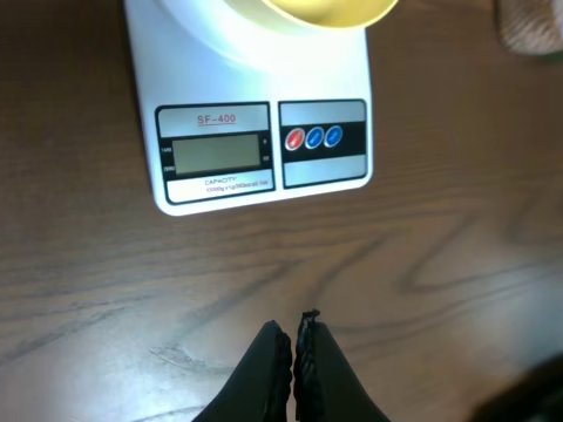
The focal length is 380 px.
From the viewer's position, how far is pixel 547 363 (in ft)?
1.34

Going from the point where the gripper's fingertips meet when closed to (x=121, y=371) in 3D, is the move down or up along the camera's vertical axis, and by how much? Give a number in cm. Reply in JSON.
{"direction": "down", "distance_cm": 6.1}

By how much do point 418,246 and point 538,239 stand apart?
171mm

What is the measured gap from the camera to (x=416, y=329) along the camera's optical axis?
0.33 metres

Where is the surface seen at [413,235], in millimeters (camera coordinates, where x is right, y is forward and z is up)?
(112, 317, -20)

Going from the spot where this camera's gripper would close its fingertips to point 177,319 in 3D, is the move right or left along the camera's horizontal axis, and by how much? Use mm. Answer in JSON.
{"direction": "left", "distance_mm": 68}

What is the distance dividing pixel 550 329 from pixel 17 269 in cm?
49.4

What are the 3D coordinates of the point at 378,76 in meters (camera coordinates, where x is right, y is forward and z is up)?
(0.076, 0.294, 0.105)

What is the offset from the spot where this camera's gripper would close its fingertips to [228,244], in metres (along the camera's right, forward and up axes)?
(-0.038, 0.156, 0.012)

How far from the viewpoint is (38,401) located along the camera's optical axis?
21.2 centimetres

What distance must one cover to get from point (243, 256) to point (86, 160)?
0.360ft

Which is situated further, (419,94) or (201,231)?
(419,94)

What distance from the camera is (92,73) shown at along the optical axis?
0.704ft

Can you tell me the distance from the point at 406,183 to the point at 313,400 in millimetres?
270

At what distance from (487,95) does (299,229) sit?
228 millimetres

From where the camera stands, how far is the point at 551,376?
413mm

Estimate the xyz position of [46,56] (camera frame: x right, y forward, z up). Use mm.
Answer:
(-124, 205, 82)

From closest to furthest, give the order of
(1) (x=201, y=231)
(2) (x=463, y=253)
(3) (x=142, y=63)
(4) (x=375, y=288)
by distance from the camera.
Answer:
(3) (x=142, y=63) → (1) (x=201, y=231) → (4) (x=375, y=288) → (2) (x=463, y=253)

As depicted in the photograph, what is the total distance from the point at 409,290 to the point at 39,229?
27.0cm

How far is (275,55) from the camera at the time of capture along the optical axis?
0.755 feet

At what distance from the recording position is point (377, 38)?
0.29m

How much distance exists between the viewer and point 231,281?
254 millimetres

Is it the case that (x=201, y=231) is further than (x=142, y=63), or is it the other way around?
(x=201, y=231)

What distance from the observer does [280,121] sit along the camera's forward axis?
24.0cm

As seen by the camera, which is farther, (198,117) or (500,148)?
(500,148)

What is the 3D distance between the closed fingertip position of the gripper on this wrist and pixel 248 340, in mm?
177

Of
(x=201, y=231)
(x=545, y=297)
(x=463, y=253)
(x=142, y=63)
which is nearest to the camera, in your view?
(x=142, y=63)
